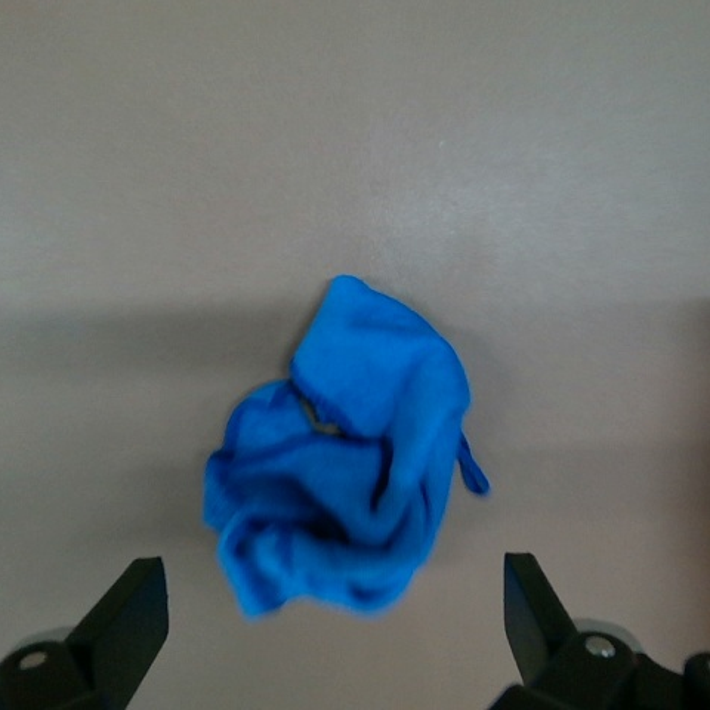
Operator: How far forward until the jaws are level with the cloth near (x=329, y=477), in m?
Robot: 0.08 m.
